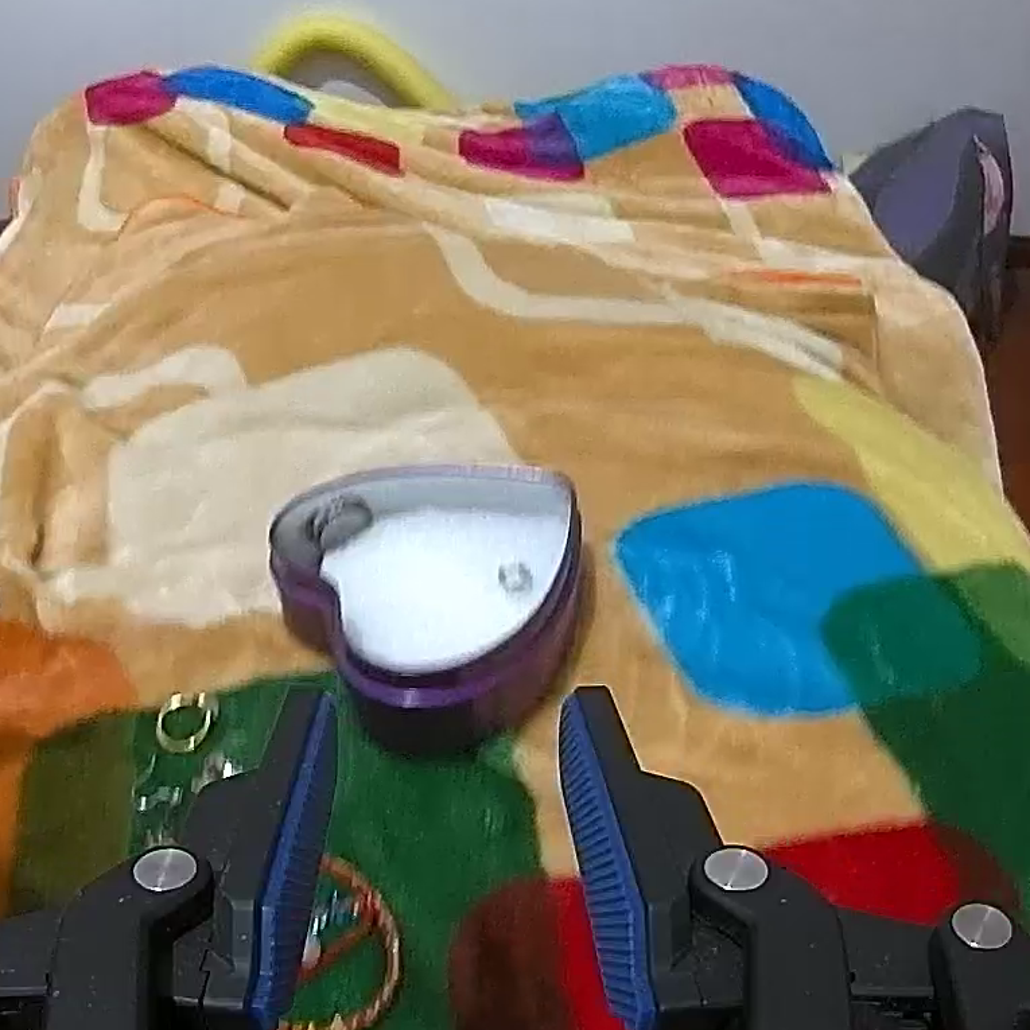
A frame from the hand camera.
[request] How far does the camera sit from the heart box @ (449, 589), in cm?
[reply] 26 centimeters
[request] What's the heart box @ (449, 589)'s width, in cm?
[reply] 9 centimeters
